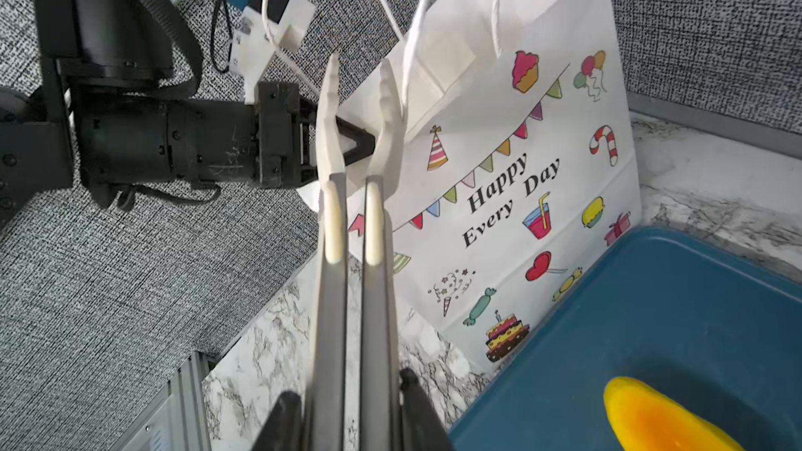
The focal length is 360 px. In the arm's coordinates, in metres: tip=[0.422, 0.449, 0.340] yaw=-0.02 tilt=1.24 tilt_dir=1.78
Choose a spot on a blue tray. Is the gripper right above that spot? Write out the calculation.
Blue tray: pixel (761, 355)
Spot straight below the gripper: (350, 414)
Error right in the image ≈ 0.165 m
Error up in the image ≈ 0.077 m
Image right, in the arm's axes = (cos(yaw), sin(yaw)) = (cos(-0.02), sin(-0.02)) = (1.000, -0.020)
Image up, in the arm's axes = (-sin(yaw), cos(yaw)) = (0.020, 1.000)
Move = error right × image right + error up × image up = 0.165 × (1.000, -0.020) + 0.077 × (0.020, 1.000) = (0.167, 0.074) m
New position = tip + move = (0.422, 0.449) + (0.167, 0.074) = (0.589, 0.523) m
Distance to move = √(0.167² + 0.074²) = 0.183 m
Lined up (within 0.02 m)? 0.183 ≥ 0.02, so no
